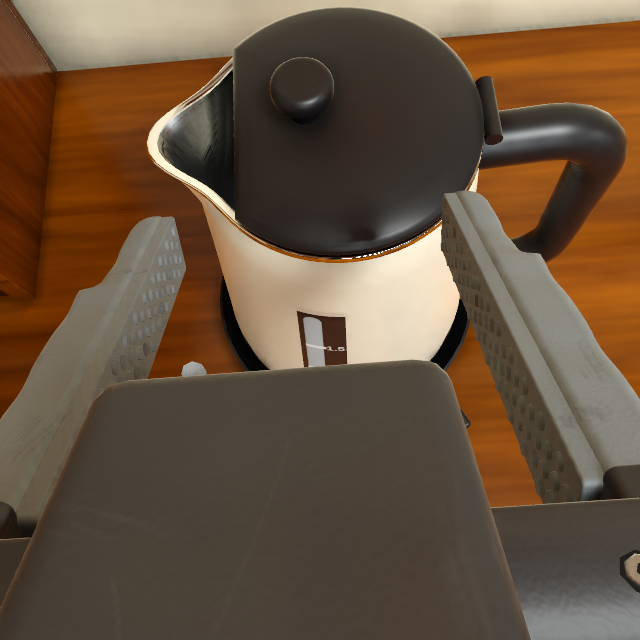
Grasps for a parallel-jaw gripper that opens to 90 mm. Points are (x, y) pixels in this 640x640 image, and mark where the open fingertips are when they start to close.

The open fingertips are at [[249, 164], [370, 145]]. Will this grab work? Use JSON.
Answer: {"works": false, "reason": "slips"}

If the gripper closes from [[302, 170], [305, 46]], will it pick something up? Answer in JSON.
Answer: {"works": true}

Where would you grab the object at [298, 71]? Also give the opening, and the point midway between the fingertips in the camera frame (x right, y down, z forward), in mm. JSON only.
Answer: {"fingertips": [[245, 114], [362, 99]], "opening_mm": 46, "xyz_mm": [-6, -83, 231]}

